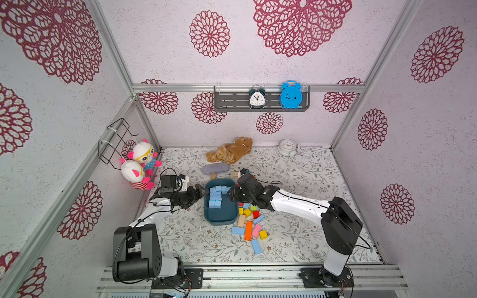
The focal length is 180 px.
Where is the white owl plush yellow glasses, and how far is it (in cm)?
(143, 152), 95.1 cm
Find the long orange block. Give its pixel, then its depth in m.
(249, 228), 0.878 m
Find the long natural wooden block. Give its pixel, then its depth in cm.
(241, 222), 88.7 cm
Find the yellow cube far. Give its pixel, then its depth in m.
(263, 235), 0.857 m
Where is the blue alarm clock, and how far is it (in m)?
(291, 96), 0.916 m
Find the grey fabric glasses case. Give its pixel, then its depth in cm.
(207, 169), 108.8 cm
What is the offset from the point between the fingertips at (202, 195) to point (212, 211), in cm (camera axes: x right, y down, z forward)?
3.9, 8.9, 4.3
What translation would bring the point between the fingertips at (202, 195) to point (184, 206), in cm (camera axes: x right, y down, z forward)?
-6.6, 3.8, -7.7
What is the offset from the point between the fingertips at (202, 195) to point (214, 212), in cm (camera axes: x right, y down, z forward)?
5.0, 9.3, 4.2
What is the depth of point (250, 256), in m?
0.811
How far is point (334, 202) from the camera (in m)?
0.500
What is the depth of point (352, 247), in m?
0.468
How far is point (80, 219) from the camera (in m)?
0.664
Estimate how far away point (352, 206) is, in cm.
97.2
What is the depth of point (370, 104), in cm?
94.6
